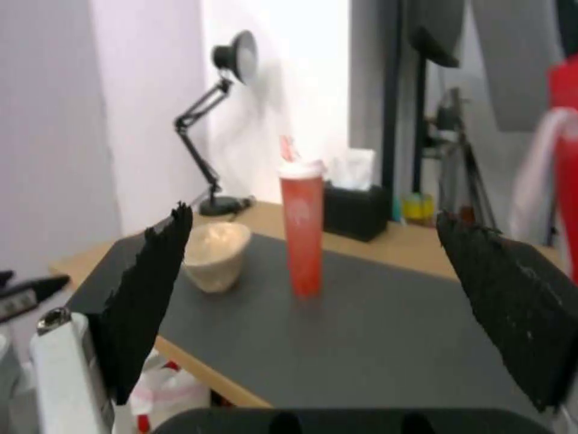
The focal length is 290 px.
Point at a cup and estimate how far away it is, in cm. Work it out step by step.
Location: (301, 178)
Edges: (285, 228), (322, 228)
Size in pixels = 322 - 285 = 37 px
True size ≈ 6.7 cm
Depth = focal length · true size / size in pixels = 290 · 6.7 / 37 = 52.5 cm
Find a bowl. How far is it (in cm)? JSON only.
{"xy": [215, 248], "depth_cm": 66.0}
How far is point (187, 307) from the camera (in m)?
0.53
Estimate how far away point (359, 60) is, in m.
0.97
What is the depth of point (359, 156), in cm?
83.2
